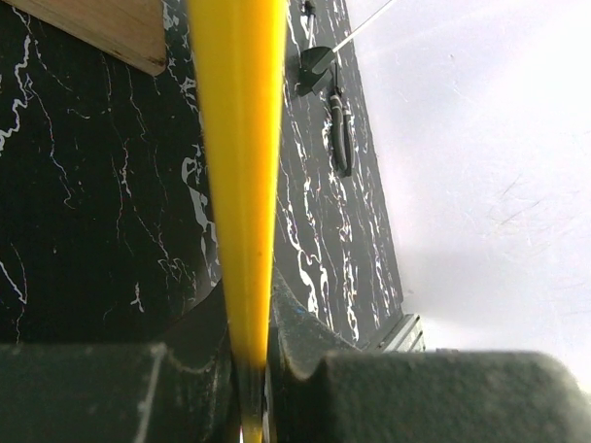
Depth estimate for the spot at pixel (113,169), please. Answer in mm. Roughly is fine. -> Roughly 223mm
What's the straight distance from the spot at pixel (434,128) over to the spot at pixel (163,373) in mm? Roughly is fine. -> Roughly 812mm
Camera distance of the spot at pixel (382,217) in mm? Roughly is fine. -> Roughly 735mm
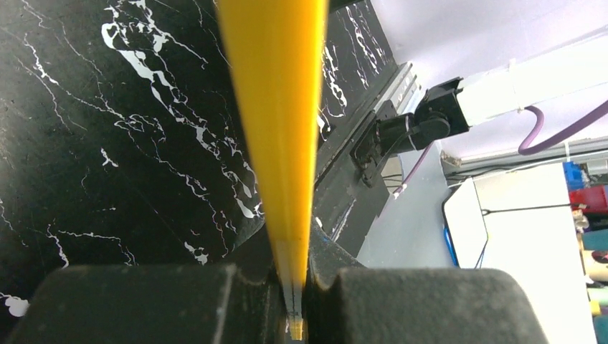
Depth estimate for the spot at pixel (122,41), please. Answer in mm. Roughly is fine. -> Roughly 244mm
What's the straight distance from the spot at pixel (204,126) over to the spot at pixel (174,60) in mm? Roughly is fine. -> Roughly 63mm
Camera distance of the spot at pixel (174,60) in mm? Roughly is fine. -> Roughly 275mm
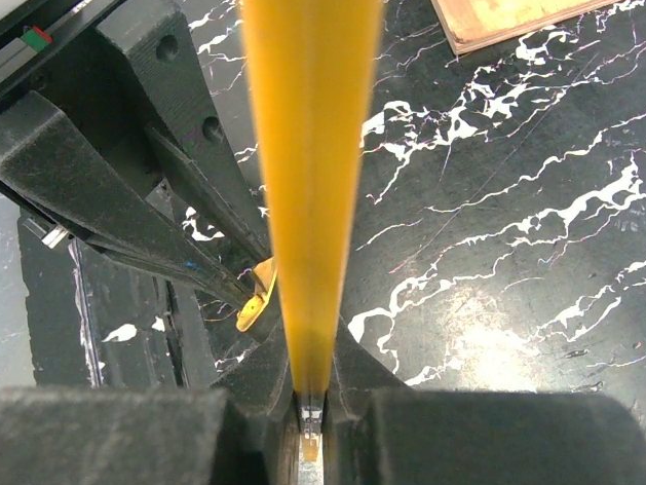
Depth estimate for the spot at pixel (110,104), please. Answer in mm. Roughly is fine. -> Roughly 136mm
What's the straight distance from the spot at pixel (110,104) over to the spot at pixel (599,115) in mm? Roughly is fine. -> Roughly 330mm
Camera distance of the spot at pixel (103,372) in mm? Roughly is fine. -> Roughly 346mm
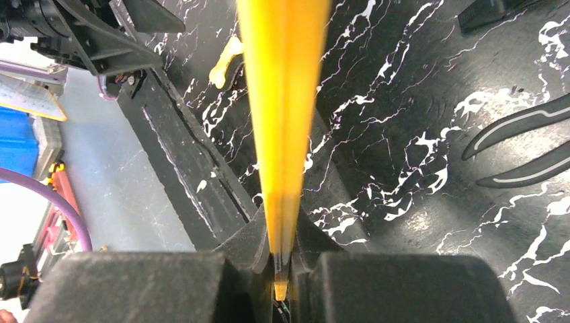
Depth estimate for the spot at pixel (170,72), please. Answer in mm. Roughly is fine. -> Roughly 537mm
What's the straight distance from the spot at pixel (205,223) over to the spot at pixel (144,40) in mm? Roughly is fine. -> Roughly 399mm
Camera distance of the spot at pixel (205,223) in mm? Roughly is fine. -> Roughly 473mm
